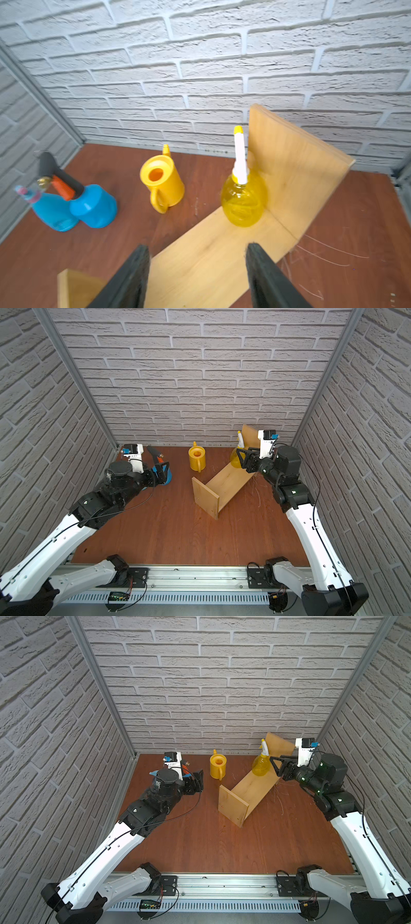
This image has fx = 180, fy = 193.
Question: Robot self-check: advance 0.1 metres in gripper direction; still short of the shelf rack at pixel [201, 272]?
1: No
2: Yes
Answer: 2

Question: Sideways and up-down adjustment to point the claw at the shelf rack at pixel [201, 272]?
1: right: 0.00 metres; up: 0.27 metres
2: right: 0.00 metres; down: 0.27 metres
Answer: 2

